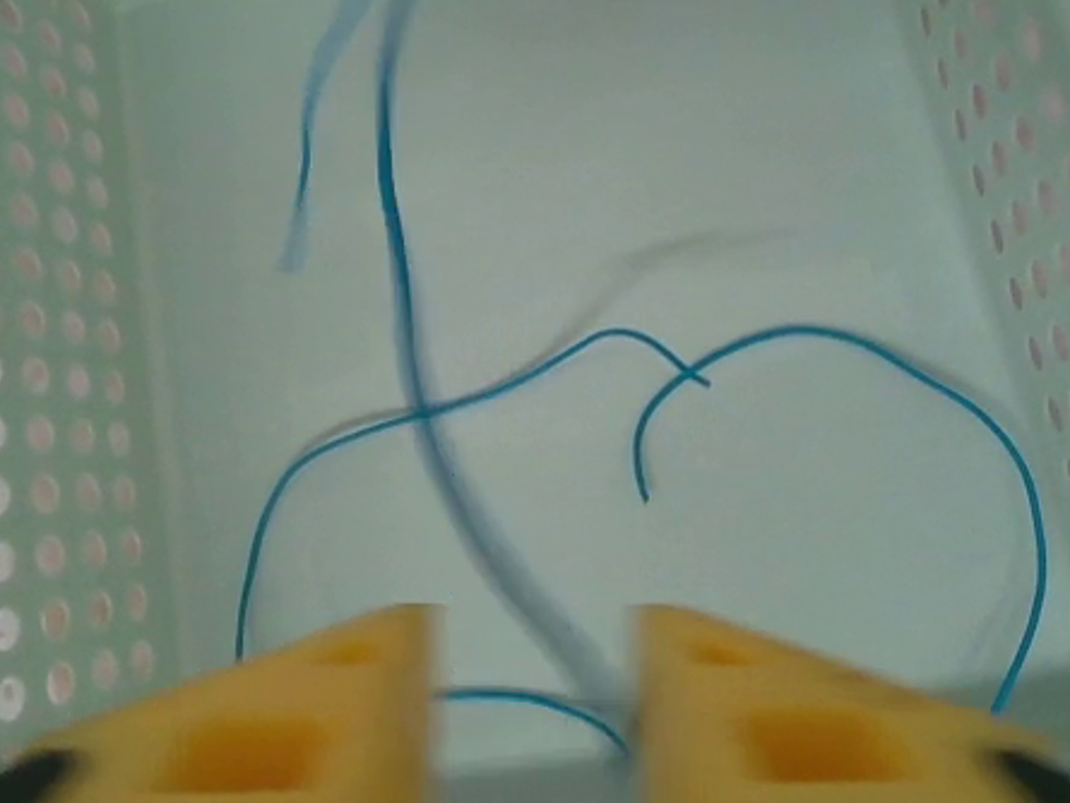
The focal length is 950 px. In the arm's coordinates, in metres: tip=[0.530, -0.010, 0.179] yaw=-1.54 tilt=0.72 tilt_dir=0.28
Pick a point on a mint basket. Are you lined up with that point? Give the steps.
Mint basket: at (27, 311)
Going straight down, the gripper lands at: (658, 572)
Gap right in the image ≈ -0.152 m
Gap up in the image ≈ 0.064 m
Image right, in the arm's axes = (cos(yaw), sin(yaw)) = (cos(-1.54), sin(-1.54)) = (0.031, -1.000)
Image up, in the arm's axes = (-sin(yaw), cos(yaw)) = (1.000, 0.031)
Move = gap right * image right + gap up * image up = -0.152 * (0.031, -1.000) + 0.064 * (1.000, 0.031) = (0.059, 0.154) m
Goal = tip + move = (0.530, -0.010) + (0.059, 0.154) = (0.589, 0.144) m
Distance to move = sqrt(0.059^2 + 0.154^2) = 0.165 m
Lined up (within 0.02 m)? 0.165 >= 0.02, so no
